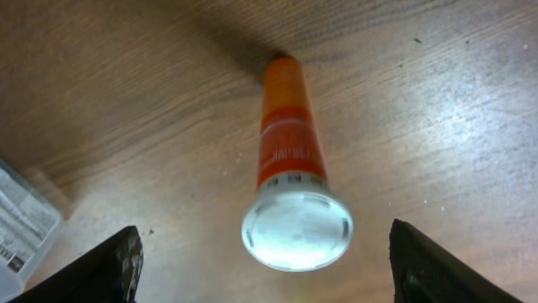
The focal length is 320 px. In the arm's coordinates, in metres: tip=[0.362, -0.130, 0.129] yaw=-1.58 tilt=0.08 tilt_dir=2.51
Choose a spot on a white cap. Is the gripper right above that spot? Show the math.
White cap: at (298, 222)
Going straight down, the gripper lands at: (252, 238)
Gap right in the image ≈ 0.013 m
Gap up in the image ≈ 0.008 m
Image right, in the arm's axes = (cos(yaw), sin(yaw)) = (cos(-1.58), sin(-1.58)) = (-0.009, -1.000)
Image up, in the arm's axes = (-sin(yaw), cos(yaw)) = (1.000, -0.009)
Move = gap right × image right + gap up × image up = 0.013 × (-0.009, -1.000) + 0.008 × (1.000, -0.009) = (0.008, -0.013) m
New position = tip + move = (0.362, -0.130) + (0.008, -0.013) = (0.370, -0.143) m
Length of the move = √(0.008² + (-0.013)²) = 0.015 m
Lined up (within 0.02 m)? 0.015 < 0.02, so yes
